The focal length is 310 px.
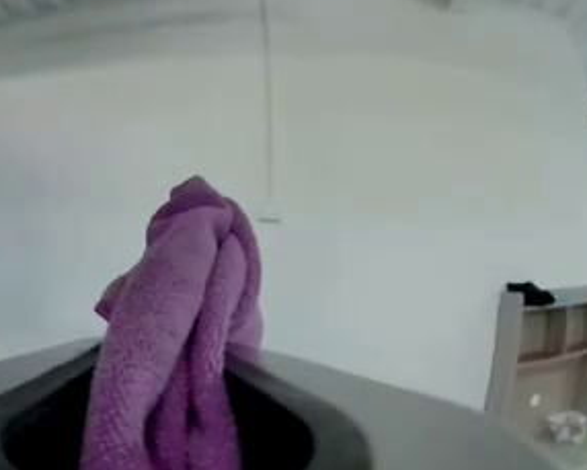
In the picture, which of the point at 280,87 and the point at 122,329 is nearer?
the point at 122,329

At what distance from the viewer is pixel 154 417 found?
0.078 metres

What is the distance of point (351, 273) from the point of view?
3.882 feet

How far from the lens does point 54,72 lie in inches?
42.72

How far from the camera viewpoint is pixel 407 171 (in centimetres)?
125.2

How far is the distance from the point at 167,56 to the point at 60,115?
59.1 centimetres

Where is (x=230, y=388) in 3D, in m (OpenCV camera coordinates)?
(-0.016, 0.046, 0.089)

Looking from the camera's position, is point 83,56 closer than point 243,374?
No

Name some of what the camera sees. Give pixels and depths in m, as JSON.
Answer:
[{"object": "purple cloth", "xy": [181, 329], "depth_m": 0.086}]

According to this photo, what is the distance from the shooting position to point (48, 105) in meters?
1.067

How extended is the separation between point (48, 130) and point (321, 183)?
124.3cm

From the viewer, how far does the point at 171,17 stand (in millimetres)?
1201

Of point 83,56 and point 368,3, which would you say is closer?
point 83,56

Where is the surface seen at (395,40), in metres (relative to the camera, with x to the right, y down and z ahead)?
(0.518, -0.837, 1.325)

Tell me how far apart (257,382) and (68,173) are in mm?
1379

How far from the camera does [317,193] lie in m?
1.195

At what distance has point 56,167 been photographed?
1051mm

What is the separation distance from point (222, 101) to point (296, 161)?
1.275 ft
